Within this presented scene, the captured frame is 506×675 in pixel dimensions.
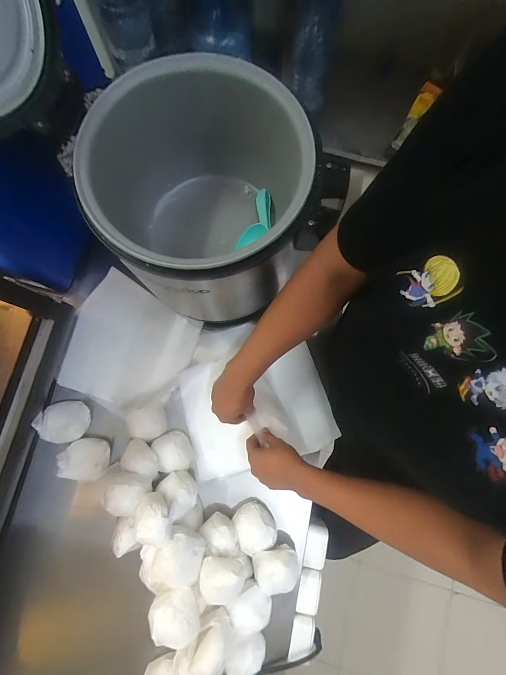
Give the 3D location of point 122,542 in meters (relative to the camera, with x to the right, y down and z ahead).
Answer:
(-0.245, 0.385, 0.565)

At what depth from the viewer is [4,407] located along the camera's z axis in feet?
1.89

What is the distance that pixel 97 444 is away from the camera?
640 millimetres

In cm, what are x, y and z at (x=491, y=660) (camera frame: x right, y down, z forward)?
(100.5, 136.3, 127.0)

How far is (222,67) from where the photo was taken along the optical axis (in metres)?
0.46

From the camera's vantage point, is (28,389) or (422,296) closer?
(422,296)

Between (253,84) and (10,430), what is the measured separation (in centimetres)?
74.7

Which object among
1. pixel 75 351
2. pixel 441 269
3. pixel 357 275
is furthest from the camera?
pixel 75 351

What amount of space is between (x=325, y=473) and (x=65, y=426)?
54.7cm

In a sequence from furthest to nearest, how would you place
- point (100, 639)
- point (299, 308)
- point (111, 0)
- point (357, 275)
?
point (111, 0)
point (100, 639)
point (299, 308)
point (357, 275)

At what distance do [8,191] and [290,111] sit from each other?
0.47m

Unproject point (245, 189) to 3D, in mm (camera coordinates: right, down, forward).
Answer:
(-18, -331, 673)

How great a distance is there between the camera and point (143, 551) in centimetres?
55.6

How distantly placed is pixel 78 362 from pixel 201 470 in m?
0.39

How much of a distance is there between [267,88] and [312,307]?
0.35 metres

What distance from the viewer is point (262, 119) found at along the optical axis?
53.7 cm

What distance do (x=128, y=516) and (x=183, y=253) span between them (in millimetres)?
556

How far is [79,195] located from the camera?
1.421 ft

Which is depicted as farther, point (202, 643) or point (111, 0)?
point (111, 0)

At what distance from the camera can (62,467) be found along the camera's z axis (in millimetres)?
596

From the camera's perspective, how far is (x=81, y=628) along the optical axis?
819mm

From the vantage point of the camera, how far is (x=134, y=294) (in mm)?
750
